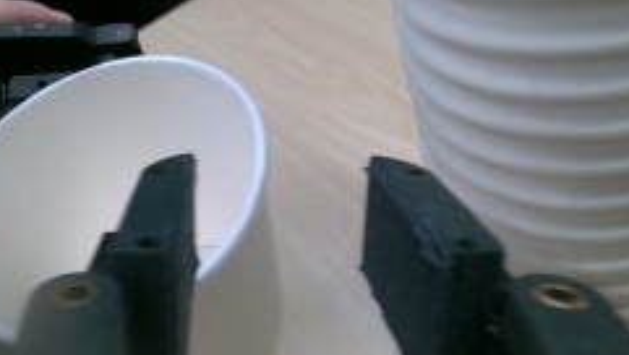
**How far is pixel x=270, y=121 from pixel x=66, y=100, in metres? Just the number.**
0.213

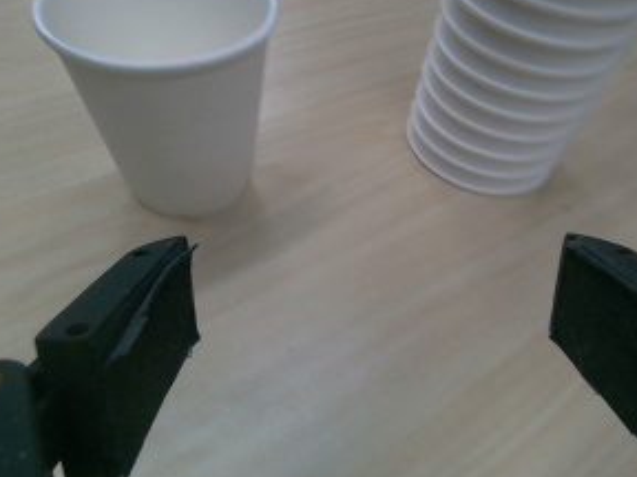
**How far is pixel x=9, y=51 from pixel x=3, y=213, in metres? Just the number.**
0.141

